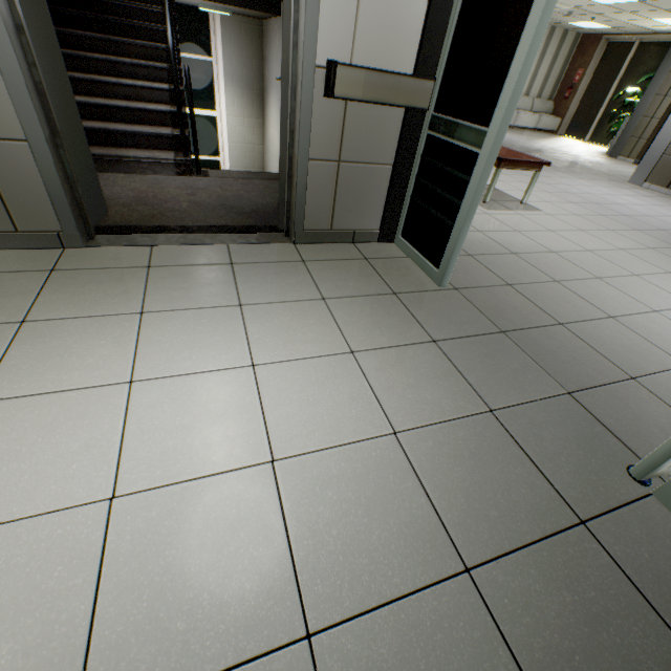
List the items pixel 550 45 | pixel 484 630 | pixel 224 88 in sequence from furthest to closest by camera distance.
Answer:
pixel 550 45 > pixel 224 88 > pixel 484 630

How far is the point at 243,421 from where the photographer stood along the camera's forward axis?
4.34 ft

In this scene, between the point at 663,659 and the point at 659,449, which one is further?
the point at 659,449

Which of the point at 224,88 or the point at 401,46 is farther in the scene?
the point at 224,88

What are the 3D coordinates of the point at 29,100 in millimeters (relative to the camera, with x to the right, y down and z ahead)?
(-1539, -1185, 1689)

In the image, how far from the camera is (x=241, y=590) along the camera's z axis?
0.91 meters

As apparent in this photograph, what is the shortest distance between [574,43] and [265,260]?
60.4 feet

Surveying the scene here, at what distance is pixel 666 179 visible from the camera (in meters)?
6.48

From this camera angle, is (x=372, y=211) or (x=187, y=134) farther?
(x=187, y=134)

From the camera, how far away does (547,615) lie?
0.96 m

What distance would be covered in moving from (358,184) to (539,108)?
16.8 m

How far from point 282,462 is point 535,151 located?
11.2 m

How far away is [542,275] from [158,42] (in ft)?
17.1

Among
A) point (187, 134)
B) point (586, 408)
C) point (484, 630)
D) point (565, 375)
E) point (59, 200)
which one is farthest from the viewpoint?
point (187, 134)

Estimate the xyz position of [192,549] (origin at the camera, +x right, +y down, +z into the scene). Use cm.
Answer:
(-41, 62, 97)

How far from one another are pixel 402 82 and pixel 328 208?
905 millimetres

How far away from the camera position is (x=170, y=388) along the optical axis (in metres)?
1.40

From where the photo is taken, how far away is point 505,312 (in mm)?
2240

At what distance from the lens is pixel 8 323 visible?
5.17 ft

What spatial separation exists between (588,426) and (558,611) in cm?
87

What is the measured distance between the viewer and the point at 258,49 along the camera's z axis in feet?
21.5

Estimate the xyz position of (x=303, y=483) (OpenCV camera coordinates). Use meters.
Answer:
(-0.11, 0.51, 1.16)

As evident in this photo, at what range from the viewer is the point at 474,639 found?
0.90m
